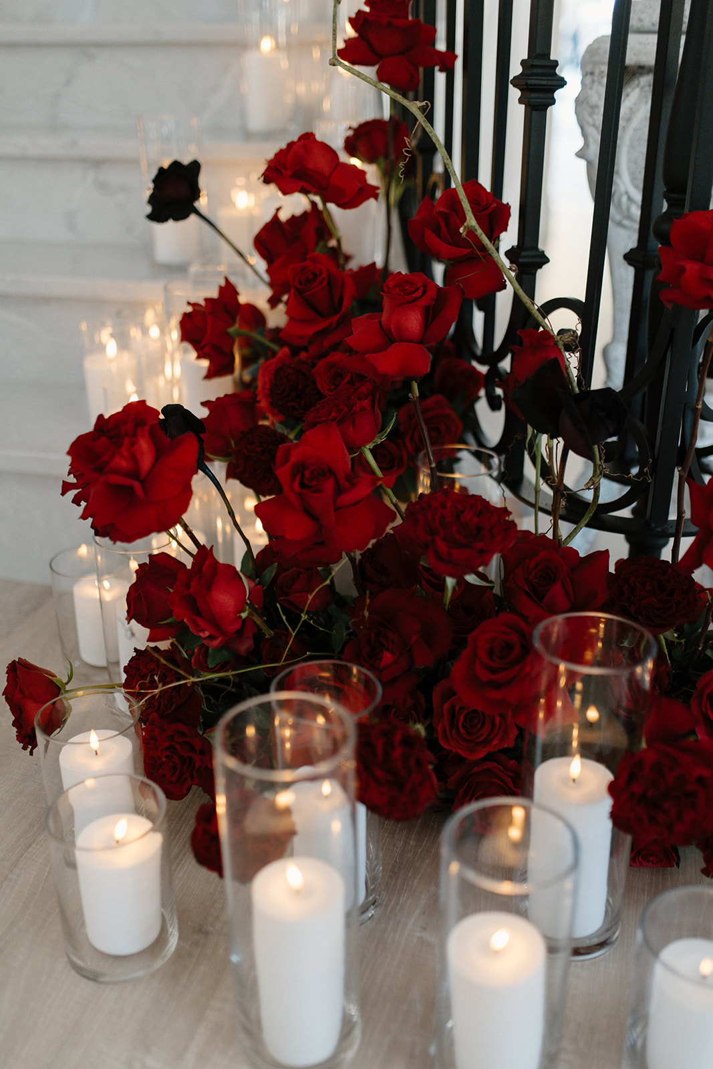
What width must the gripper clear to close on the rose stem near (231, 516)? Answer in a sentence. The span of the rose stem near (231, 516) from edge to edge is 0.4 centimeters.
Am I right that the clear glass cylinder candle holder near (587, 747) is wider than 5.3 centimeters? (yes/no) Yes
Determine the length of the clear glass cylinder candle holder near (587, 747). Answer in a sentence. The span of the clear glass cylinder candle holder near (587, 747) along its longest direction is 24.2 centimeters.
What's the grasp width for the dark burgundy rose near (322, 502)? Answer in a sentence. The true width of the dark burgundy rose near (322, 502) is 9.3 centimeters.
